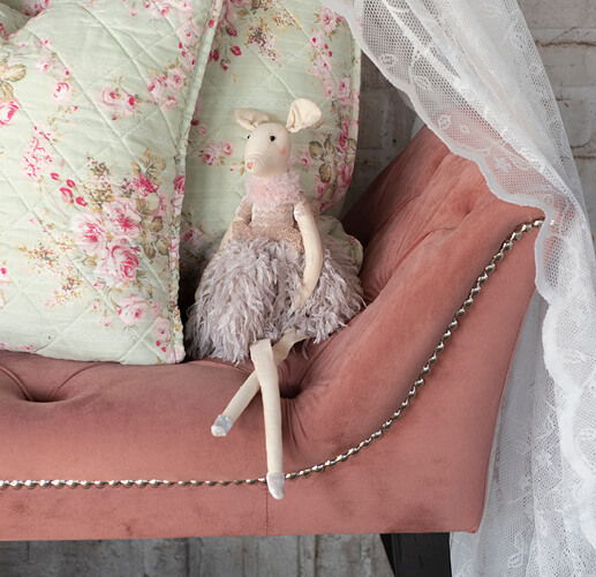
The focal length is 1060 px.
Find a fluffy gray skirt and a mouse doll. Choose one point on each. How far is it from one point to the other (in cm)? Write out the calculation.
Fluffy gray skirt: at (268, 297), depth ≈ 110.9 cm
Mouse doll: at (269, 278), depth ≈ 110.4 cm
Difference across the image ≈ 1.9 cm
Depth difference = 110.9 − 110.4 = 0.5 cm
Straight-line distance = √(difference across the image² + depth difference²) = √(1.9² + 0.5²) = 2.0 cm
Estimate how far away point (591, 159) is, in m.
1.43
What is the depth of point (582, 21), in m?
1.41
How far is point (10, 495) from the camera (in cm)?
98.3
